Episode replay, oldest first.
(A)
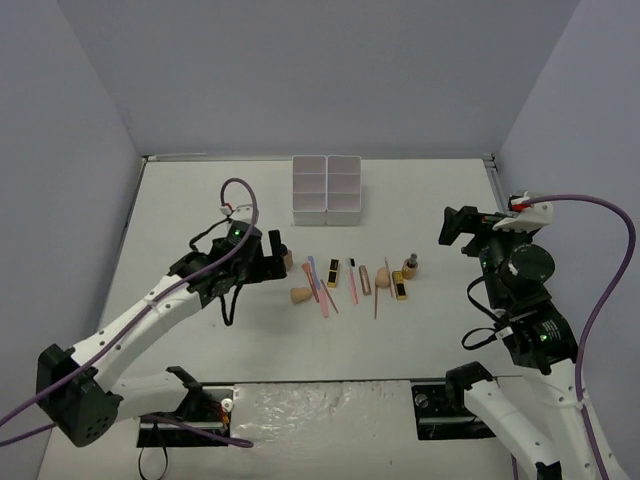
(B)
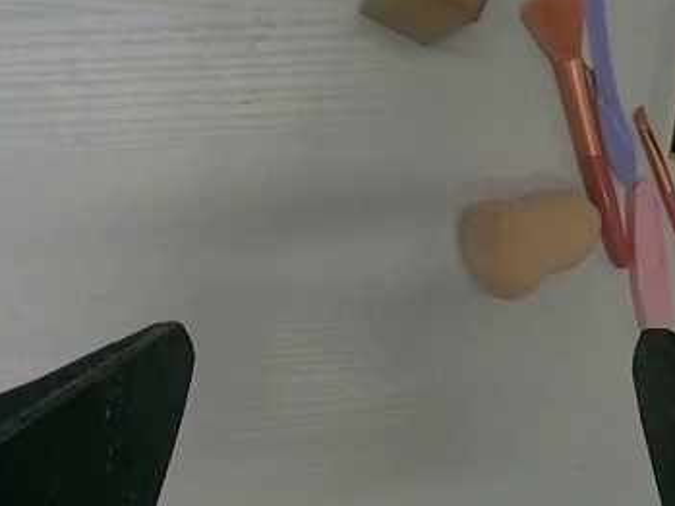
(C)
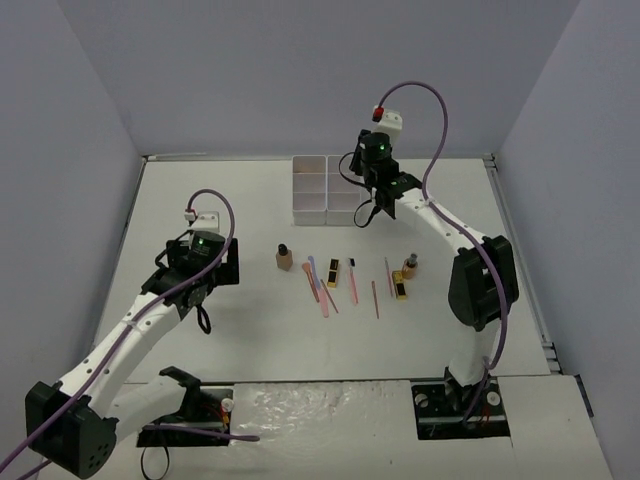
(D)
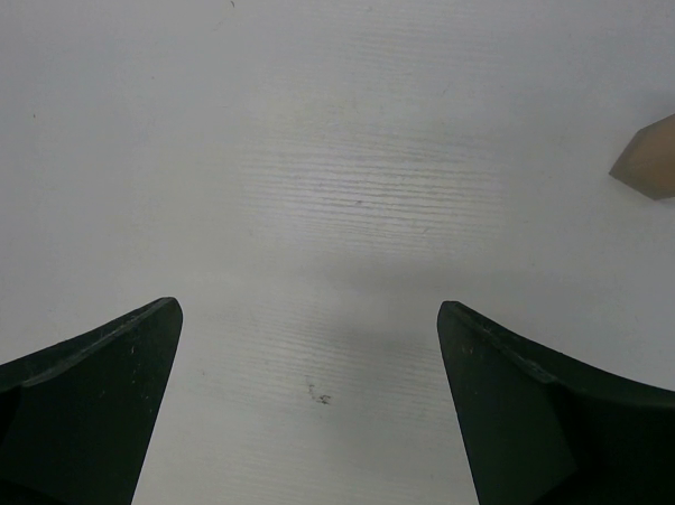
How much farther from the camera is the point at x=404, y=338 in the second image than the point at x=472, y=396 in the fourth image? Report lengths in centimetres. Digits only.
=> 18.8
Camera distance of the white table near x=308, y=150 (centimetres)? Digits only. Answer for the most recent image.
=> 28.4
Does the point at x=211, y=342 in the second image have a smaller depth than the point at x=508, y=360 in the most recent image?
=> no
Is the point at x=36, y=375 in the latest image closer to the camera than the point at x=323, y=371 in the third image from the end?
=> yes
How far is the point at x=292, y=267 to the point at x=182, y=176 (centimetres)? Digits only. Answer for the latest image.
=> 9.8
